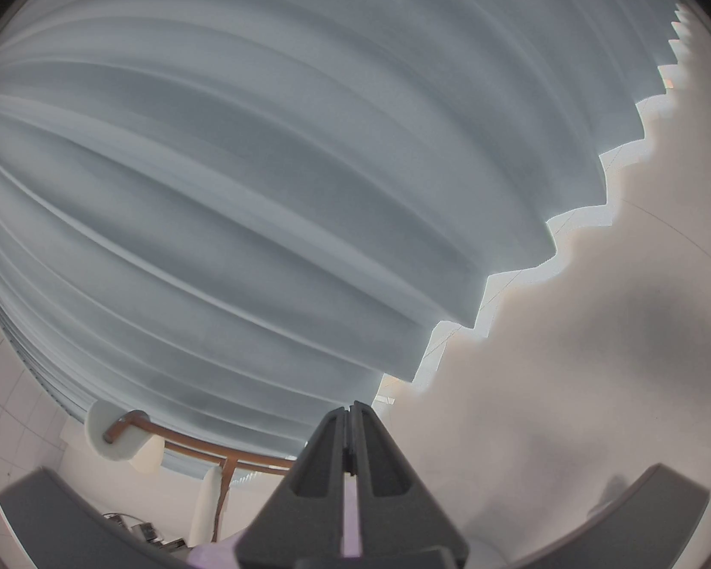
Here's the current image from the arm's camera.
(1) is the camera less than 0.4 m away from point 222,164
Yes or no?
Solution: Yes.
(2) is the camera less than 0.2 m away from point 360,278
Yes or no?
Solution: No.
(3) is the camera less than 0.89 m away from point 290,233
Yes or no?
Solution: Yes.
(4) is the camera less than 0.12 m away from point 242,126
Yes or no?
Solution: No.
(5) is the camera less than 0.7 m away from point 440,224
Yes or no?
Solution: Yes.
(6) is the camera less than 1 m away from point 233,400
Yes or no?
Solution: Yes.
